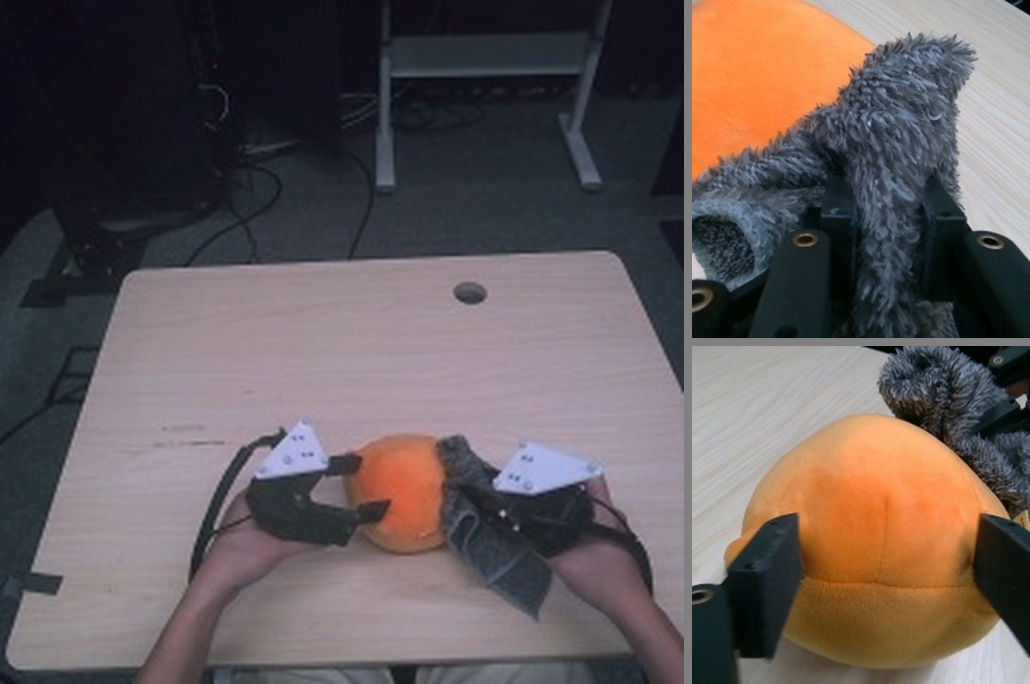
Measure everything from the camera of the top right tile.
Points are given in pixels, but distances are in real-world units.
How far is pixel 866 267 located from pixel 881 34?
11.68 inches

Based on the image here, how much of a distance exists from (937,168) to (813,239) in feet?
0.14

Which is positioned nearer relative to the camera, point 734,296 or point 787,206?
point 734,296

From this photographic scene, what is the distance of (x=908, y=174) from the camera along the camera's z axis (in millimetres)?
81

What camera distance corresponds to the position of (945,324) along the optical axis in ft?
0.26

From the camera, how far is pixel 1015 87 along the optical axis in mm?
316

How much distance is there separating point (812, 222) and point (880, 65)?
1.93 inches

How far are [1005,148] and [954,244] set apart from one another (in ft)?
0.69

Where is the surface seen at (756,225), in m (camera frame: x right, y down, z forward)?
(-0.028, 0.015, 0.082)

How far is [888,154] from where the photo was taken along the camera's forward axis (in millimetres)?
81

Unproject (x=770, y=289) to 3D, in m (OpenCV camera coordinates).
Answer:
(-0.016, 0.022, 0.054)

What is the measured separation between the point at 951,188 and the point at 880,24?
0.943 ft

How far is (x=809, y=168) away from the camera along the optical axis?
91 millimetres

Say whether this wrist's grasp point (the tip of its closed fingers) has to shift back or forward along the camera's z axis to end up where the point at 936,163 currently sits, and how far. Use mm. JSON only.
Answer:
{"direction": "back", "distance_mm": 23}

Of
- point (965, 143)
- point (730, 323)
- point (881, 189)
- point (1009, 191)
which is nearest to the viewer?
point (730, 323)

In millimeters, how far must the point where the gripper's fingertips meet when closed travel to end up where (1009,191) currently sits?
157

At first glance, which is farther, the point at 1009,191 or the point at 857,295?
the point at 1009,191

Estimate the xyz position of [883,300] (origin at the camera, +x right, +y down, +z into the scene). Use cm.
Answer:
(0.5, 3.2, 7.4)

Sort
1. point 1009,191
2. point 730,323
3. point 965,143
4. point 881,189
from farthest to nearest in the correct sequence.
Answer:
1. point 965,143
2. point 1009,191
3. point 881,189
4. point 730,323

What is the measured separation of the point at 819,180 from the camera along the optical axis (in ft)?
0.30

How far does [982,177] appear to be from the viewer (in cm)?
23.0

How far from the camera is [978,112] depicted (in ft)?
0.91

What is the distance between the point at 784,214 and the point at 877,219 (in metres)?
0.03

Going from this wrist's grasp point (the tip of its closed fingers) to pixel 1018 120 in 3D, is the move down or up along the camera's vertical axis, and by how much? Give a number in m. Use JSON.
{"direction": "up", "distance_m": 0.051}

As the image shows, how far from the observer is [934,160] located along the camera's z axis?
0.09 meters

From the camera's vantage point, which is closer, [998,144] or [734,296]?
[734,296]

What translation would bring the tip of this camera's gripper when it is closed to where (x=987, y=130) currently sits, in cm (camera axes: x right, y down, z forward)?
(10.3, -4.0, 15.3)
